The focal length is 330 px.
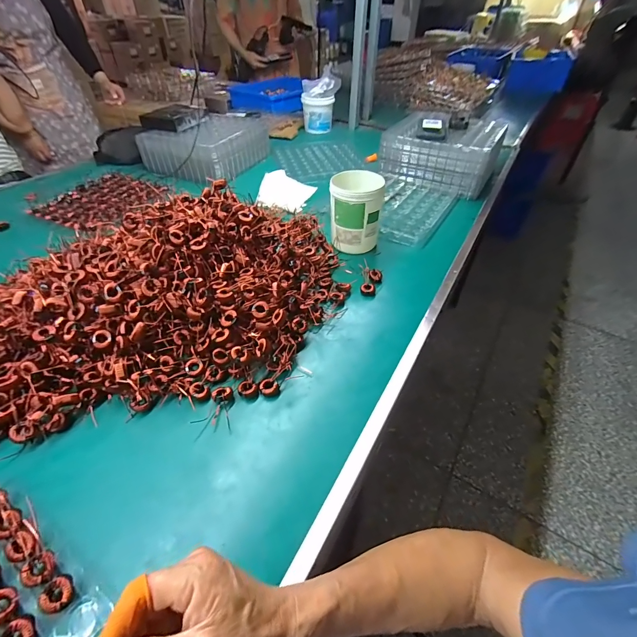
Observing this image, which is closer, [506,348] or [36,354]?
[36,354]

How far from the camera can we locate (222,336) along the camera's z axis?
0.458 metres

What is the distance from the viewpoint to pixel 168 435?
17.04 inches

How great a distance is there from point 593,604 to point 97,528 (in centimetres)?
42.5

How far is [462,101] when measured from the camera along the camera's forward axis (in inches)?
52.22

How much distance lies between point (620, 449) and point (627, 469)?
74mm

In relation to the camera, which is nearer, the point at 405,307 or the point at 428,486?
the point at 405,307

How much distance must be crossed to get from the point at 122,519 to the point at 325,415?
251mm

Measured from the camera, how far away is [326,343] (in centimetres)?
53.5

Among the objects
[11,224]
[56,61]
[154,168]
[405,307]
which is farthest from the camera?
[56,61]

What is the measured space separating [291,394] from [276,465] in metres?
0.101

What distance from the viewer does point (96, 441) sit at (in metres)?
0.424

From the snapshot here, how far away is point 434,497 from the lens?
102.7 centimetres

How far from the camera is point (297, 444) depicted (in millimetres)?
414

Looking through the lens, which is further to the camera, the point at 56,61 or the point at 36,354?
the point at 56,61

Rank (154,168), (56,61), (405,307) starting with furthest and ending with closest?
(56,61)
(154,168)
(405,307)

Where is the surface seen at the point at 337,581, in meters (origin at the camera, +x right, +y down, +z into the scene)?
(0.015, 0.214, 0.270)

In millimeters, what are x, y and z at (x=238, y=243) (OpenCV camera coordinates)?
(-136, -127, 568)

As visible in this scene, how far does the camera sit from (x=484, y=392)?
1.287 m

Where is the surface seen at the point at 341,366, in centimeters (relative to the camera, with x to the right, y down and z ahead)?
(3.4, 7.2, 50.3)

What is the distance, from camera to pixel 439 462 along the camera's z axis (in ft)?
3.631

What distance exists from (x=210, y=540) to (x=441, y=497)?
90.0cm

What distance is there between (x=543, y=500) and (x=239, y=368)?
1.086 m
